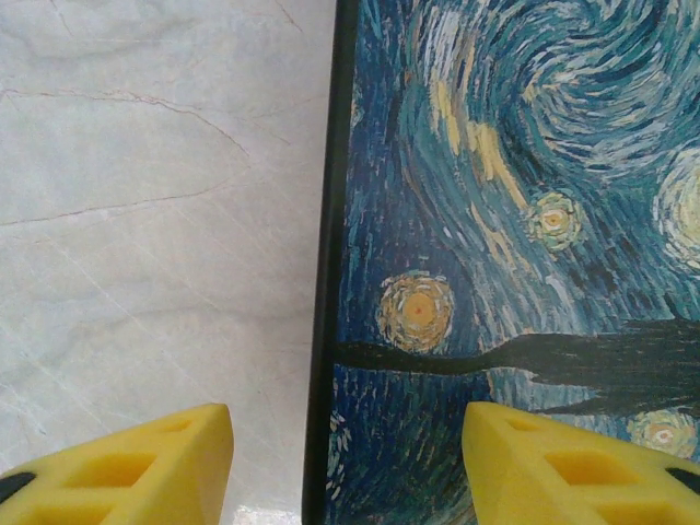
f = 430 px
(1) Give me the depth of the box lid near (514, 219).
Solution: I'd estimate 9.1 cm.
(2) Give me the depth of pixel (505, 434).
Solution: I'd estimate 7.4 cm.
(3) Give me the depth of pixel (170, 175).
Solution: I'd estimate 16.9 cm.
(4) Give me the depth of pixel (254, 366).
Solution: I'd estimate 17.2 cm.
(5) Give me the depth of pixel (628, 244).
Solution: I'd estimate 9.2 cm.
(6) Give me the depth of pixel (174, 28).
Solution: I'd estimate 16.8 cm.
